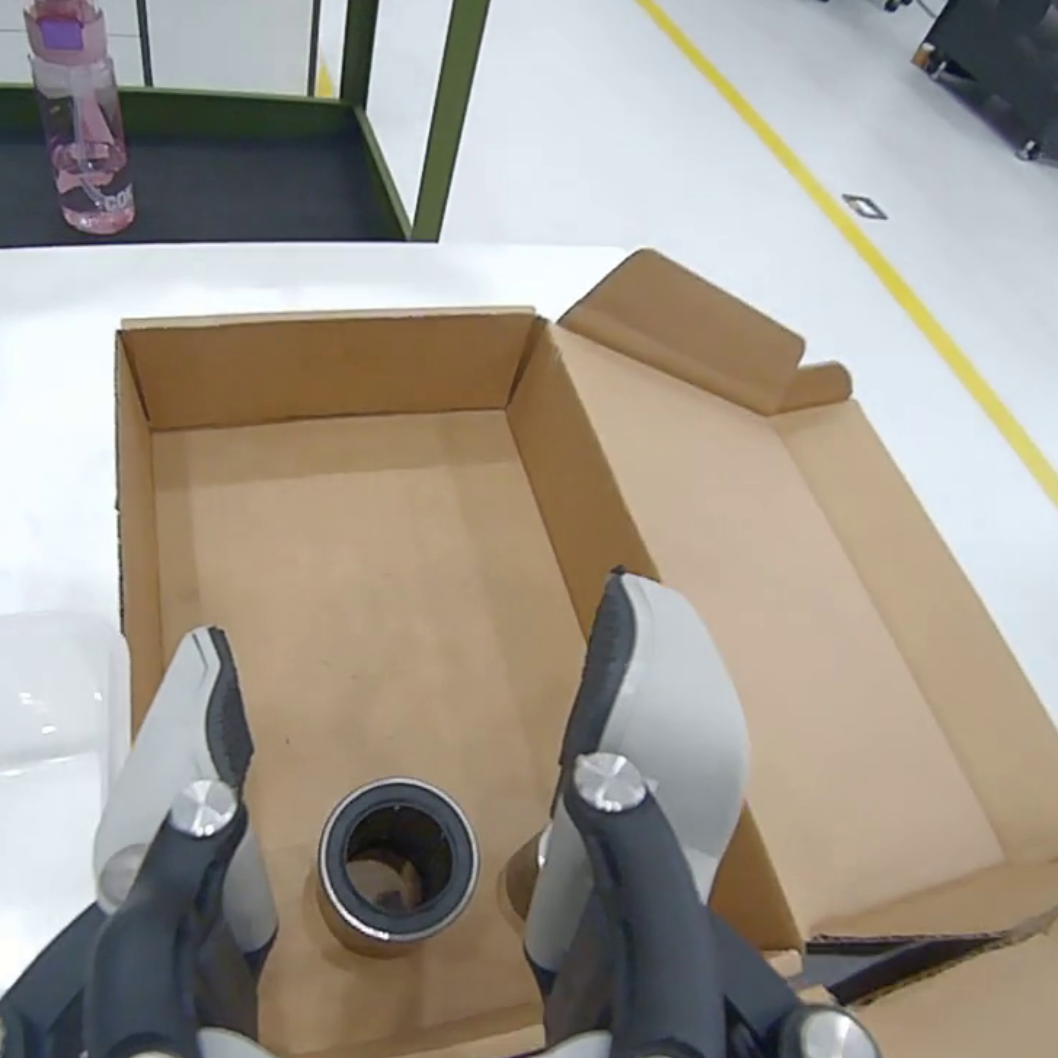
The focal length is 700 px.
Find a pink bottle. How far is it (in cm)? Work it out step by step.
Pixel: (82, 105)
Edges: (41, 112), (120, 97)
Apparent size = sqrt((120 - 41)^2 + (112 - 97)^2) = 80 px
Actual size ≈ 7.6 cm
Distance from the camera = focal length * actual size / apparent size = 700 * 7.6 / 80 = 66.5 cm
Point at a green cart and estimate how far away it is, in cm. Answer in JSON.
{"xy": [361, 26], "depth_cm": 79.5}
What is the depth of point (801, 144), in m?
2.09
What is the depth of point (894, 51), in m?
2.83
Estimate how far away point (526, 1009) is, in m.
0.27
